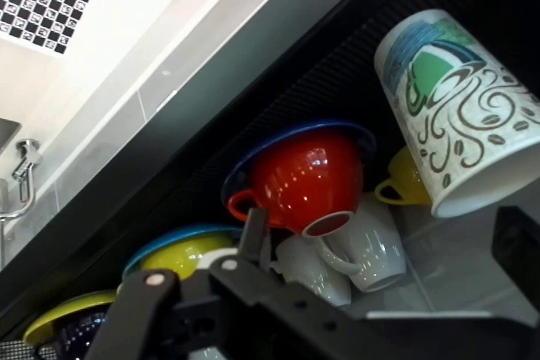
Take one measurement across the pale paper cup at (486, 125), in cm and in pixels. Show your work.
Actual span: about 12.2 cm
Opposite edges: (441, 10), (513, 192)
Apparent span = sqrt((513 - 441)^2 + (192 - 10)^2) = 196 px
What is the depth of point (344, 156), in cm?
31.9
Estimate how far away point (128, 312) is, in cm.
9.5
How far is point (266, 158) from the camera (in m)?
0.318
